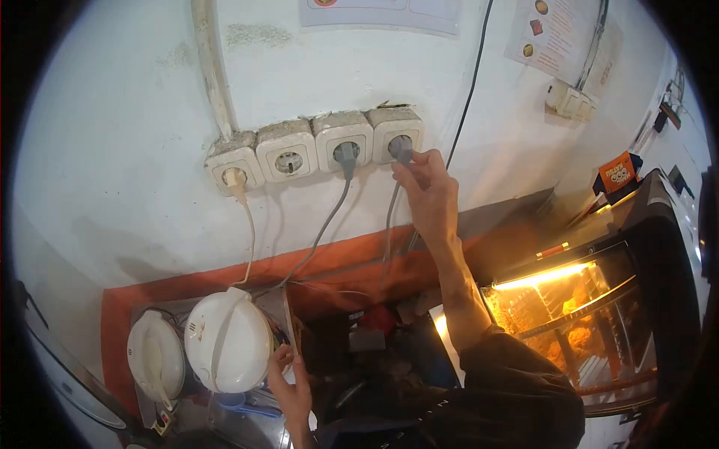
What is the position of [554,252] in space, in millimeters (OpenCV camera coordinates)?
(429, 62, 388)

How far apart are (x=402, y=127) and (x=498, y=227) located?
81.2 centimetres

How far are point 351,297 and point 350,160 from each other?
0.95 meters

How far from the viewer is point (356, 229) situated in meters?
0.58

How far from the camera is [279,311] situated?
0.67 meters

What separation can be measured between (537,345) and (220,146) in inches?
31.87

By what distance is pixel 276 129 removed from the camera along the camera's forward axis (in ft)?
0.91

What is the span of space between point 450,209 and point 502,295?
0.43m

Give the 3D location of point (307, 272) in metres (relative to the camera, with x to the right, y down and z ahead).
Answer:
(-0.186, 0.154, 0.718)

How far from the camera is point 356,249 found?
2.223 ft

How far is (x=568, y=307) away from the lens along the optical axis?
12.68 inches

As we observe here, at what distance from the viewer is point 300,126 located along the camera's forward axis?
0.28 m

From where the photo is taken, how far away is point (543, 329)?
47.4 cm

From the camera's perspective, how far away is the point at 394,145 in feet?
1.04

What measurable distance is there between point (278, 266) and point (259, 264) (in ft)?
0.18

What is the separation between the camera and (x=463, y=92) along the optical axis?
0.32 metres

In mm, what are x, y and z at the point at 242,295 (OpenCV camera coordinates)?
(-292, 168, 472)

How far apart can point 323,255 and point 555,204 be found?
3.266 ft
